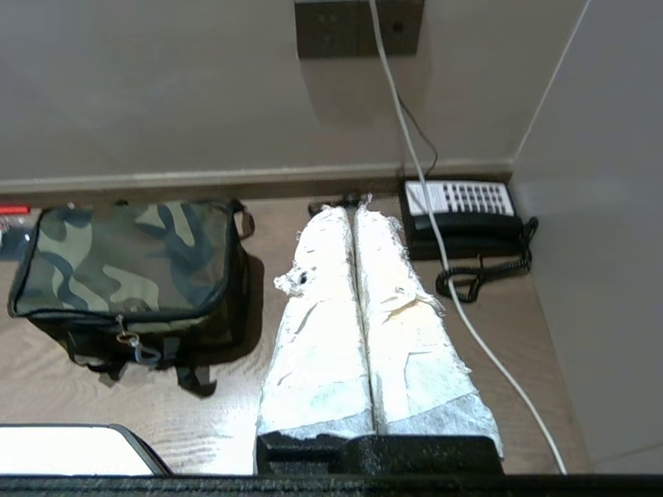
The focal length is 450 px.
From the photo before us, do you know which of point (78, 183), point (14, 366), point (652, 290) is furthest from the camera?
point (78, 183)

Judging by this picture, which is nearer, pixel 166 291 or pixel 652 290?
pixel 652 290

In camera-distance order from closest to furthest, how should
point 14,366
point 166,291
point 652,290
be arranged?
1. point 652,290
2. point 166,291
3. point 14,366

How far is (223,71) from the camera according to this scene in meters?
0.682

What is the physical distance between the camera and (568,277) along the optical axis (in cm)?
70.4

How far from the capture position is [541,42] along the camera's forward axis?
26.51 inches

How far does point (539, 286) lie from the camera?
31.40 inches

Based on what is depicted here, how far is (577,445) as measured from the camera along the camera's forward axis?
0.676 metres

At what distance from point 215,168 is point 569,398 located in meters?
0.733

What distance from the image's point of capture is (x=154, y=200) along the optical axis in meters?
0.919

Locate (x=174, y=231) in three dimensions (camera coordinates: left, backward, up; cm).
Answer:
(24.1, -67.4, 2.6)

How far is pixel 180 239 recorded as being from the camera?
66.8 cm

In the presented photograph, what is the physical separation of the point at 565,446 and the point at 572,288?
236 mm

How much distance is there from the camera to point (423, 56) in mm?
683

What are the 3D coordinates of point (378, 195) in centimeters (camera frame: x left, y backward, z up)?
(-9.6, -92.8, 10.8)

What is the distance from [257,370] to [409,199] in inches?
16.43

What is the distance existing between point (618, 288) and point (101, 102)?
811 mm

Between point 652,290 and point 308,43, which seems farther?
point 308,43

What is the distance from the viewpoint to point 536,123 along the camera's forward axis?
78.9 centimetres

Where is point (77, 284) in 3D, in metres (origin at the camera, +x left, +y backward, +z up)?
(0.371, -0.634, -0.053)

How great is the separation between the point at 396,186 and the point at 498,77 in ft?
0.903

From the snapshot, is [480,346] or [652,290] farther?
[480,346]

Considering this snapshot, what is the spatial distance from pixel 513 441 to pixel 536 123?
52.5cm
